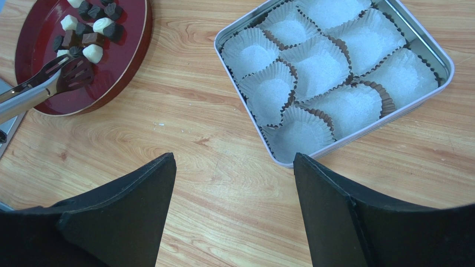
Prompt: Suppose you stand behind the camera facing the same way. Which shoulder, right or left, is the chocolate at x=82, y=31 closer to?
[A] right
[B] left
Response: [B] left

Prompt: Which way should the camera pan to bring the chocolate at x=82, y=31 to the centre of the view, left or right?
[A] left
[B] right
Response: [A] left

